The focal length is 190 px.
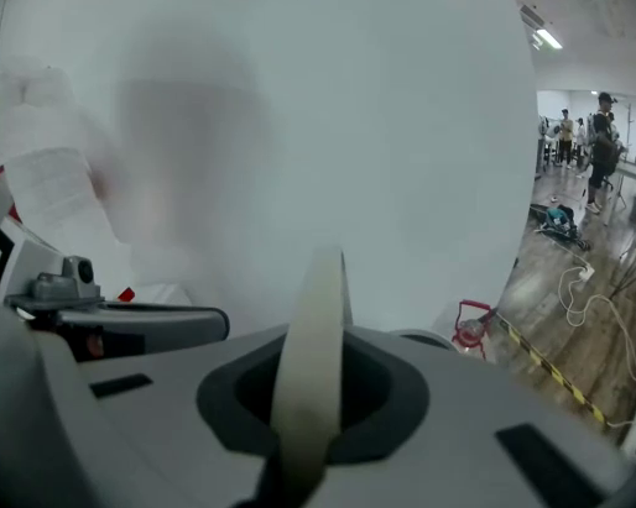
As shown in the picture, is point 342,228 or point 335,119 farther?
point 342,228

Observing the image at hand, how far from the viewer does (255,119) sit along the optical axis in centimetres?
24.6

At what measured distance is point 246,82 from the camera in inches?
8.34

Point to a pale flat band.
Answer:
(313, 338)

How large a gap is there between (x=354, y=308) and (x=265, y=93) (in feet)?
1.738

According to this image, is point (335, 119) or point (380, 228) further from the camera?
point (380, 228)

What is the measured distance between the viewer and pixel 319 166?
306mm

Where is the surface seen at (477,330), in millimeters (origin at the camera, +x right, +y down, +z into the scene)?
(454, 233, 432)

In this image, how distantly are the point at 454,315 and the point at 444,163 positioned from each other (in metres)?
0.534

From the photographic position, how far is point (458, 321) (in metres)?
0.515

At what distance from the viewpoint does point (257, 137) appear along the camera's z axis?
0.859ft

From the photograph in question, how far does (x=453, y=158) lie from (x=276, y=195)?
0.409m

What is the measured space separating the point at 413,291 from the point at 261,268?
443mm

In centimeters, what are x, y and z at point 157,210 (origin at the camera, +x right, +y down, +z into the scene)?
(-30.1, -7.4, 28.0)

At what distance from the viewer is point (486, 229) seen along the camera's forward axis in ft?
1.603

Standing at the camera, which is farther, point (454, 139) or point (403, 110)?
point (454, 139)

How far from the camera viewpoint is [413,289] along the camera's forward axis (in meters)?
0.532

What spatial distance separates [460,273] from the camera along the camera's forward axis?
0.558 m
